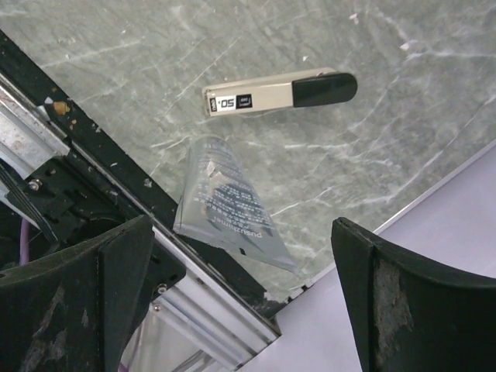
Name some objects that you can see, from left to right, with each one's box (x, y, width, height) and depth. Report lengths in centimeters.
1. clear plastic bag: [174, 136, 123, 136], 19.3 cm
2. beige and black stapler: [202, 67, 155, 49], 28.4 cm

